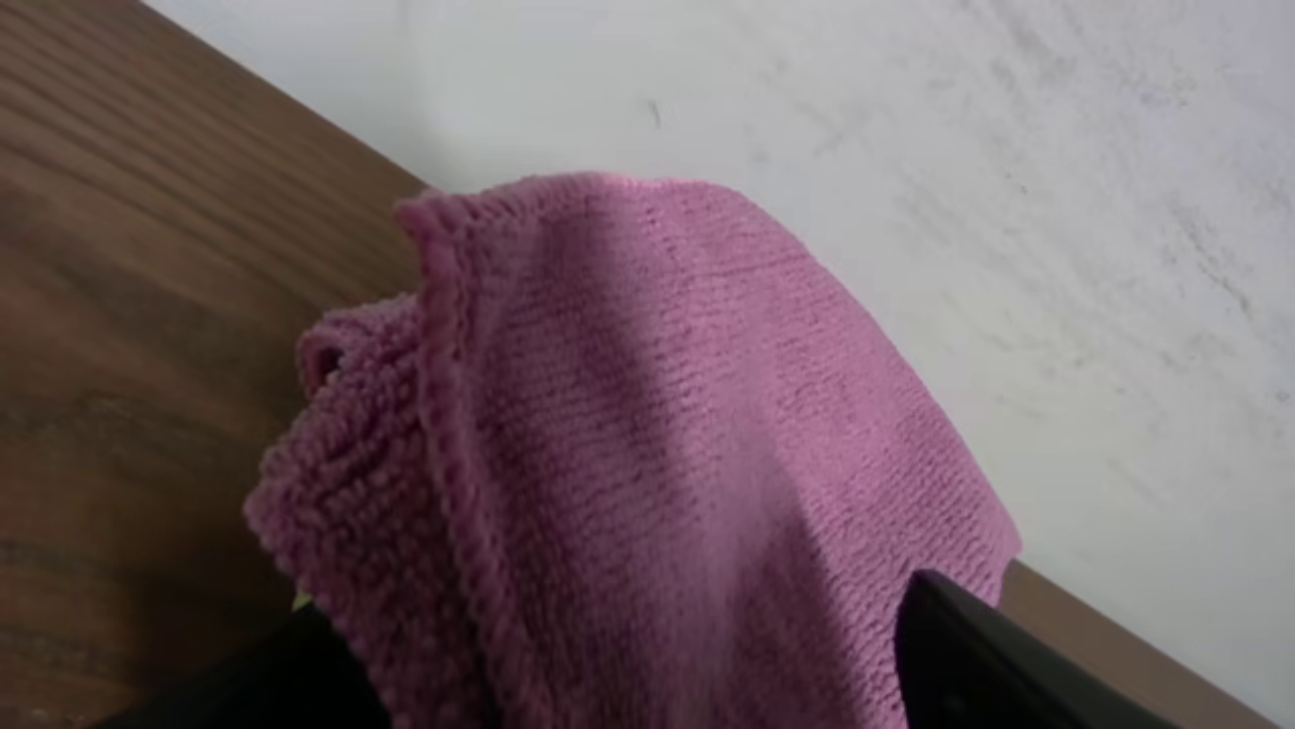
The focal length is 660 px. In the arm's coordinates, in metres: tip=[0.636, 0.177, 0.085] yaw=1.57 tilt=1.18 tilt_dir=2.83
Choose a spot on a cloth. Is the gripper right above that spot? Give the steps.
Cloth: at (622, 478)
Spot straight below the gripper: (648, 597)
Gap right in the image: about -0.007 m
Gap up in the image: about 0.015 m
Image right, in the arm's axes = (cos(yaw), sin(yaw)) = (cos(1.57), sin(1.57)) = (0.001, 1.000)
Image up, in the arm's axes = (-sin(yaw), cos(yaw)) = (-1.000, 0.001)
Move = gap right * image right + gap up * image up = -0.007 * (0.001, 1.000) + 0.015 * (-1.000, 0.001) = (-0.015, -0.007) m
Goal = tip + move = (0.636, 0.177) + (-0.015, -0.007) = (0.621, 0.170) m
Distance to move = sqrt((-0.015)^2 + (-0.007)^2) = 0.017 m
Lined up (within 0.02 m)? 0.017 < 0.02, so yes
